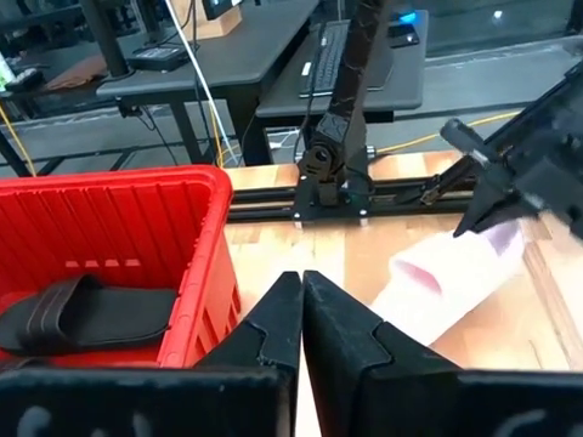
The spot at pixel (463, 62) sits 3.492m from the camera.
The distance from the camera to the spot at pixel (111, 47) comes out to 0.966m.
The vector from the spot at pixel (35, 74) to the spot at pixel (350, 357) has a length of 2.415m.
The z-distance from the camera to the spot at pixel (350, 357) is 0.063m.
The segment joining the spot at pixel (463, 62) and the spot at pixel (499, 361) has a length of 3.619m.
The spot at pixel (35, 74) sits 1.928m from the camera.
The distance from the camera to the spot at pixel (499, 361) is 0.444m.
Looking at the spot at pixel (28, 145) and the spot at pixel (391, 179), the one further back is the spot at pixel (28, 145).
